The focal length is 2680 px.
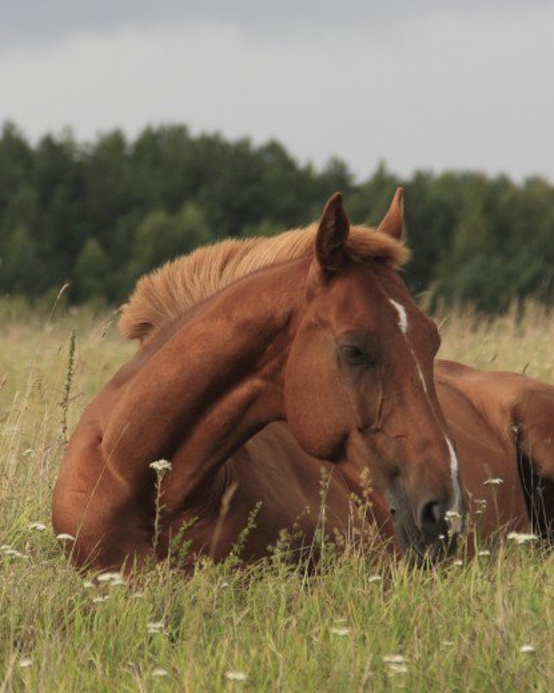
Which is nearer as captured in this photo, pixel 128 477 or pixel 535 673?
pixel 535 673

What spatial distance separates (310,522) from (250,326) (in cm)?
168

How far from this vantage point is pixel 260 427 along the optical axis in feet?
32.2

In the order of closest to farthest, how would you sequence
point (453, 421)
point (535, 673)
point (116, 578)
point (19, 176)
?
1. point (535, 673)
2. point (116, 578)
3. point (453, 421)
4. point (19, 176)

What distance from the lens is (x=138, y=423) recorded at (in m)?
9.86

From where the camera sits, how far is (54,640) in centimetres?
875

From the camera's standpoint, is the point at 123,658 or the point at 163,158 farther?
the point at 163,158

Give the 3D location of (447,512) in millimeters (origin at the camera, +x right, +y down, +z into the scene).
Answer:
(557, 539, 8743)

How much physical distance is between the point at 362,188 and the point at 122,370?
220ft

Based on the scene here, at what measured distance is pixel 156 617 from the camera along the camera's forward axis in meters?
9.33

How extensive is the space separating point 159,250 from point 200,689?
195 ft

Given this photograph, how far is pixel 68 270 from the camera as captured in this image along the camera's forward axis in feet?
229

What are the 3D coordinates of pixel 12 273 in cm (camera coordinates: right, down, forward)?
(-635, -177, 6462)

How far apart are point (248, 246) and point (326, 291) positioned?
1720mm

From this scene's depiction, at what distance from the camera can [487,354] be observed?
23331 mm

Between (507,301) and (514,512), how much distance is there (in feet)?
174

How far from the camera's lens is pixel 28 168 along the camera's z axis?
75024 mm

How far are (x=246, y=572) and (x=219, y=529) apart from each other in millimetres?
213

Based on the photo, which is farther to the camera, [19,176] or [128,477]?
[19,176]

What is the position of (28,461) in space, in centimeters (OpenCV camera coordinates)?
(-135, 62, 1464)

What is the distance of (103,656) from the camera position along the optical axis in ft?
28.5

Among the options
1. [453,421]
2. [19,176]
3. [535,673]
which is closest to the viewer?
[535,673]

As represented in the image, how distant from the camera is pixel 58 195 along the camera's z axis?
240 ft
